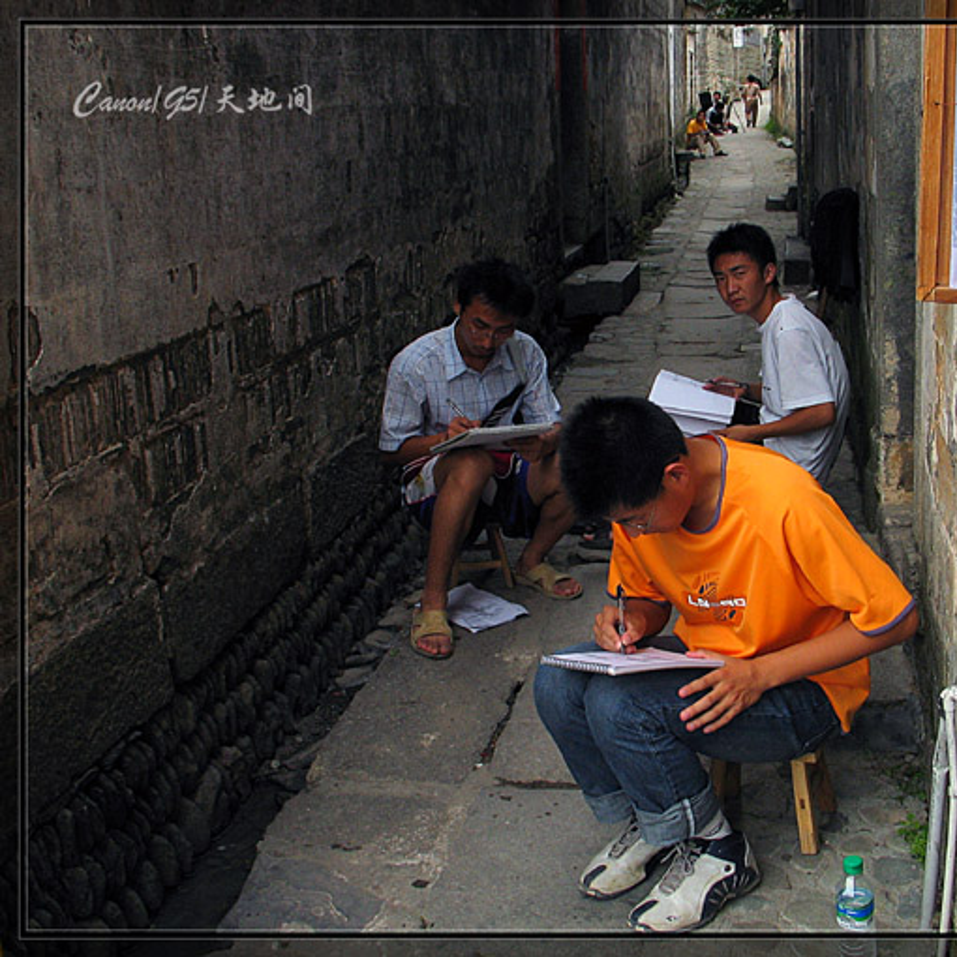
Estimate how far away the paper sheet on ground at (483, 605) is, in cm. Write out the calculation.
Endpoints: (454, 587), (523, 617)
Real span ≈ 27.2 cm
Span in the image = √((523 − 454)² + (617 − 587)²) = 75 px
Focal length ≈ 1290 px
Distance = focal length × real span / span in the image = 1290 × 27.2 / 75 = 467.8 cm
